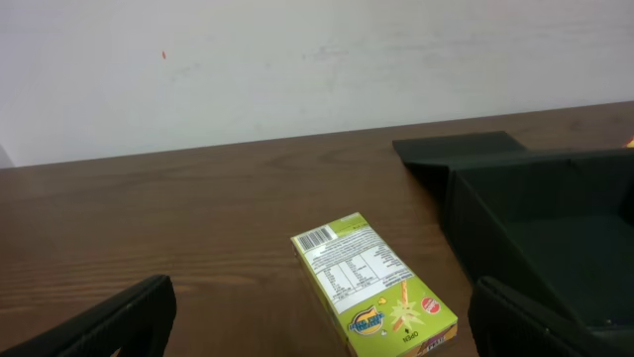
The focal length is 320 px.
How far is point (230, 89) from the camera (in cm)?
56.7
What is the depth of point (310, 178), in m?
0.482
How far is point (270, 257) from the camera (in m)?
0.348
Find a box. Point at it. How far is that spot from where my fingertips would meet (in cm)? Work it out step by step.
Where the fingertips would meet: at (317, 293), depth ≈ 9.5 cm
Box: at (392, 318), depth ≈ 24.2 cm
Forward = object depth − fingertip depth = 24.2 − 9.5 = 14.7 cm
Right of the fingertips ≈ 5.5 cm
Down from the fingertips ≈ 7.1 cm
Straight-line distance = √(forward² + right² + down²) = √(14.7² + 5.5² + 7.1²) = 17.2 cm
